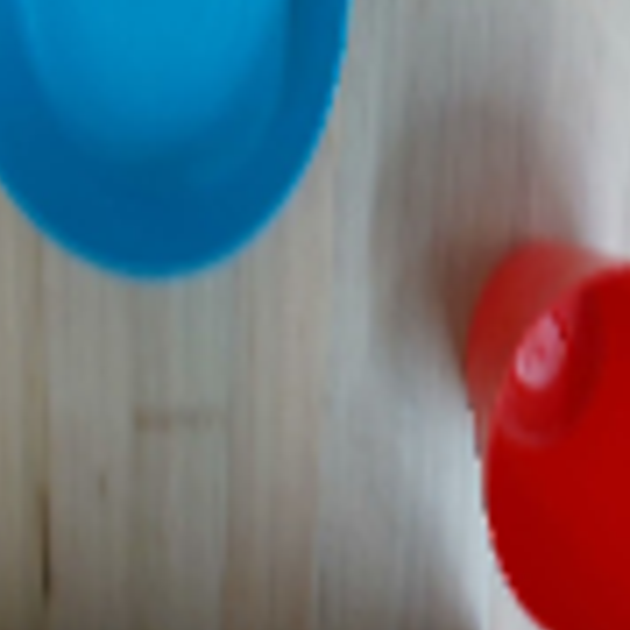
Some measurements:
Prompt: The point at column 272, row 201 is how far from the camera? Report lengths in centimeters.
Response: 25.8 cm

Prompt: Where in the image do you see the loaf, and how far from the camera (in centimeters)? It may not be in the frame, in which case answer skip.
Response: skip

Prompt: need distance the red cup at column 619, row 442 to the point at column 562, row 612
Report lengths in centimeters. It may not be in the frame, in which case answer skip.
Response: 5.9 cm

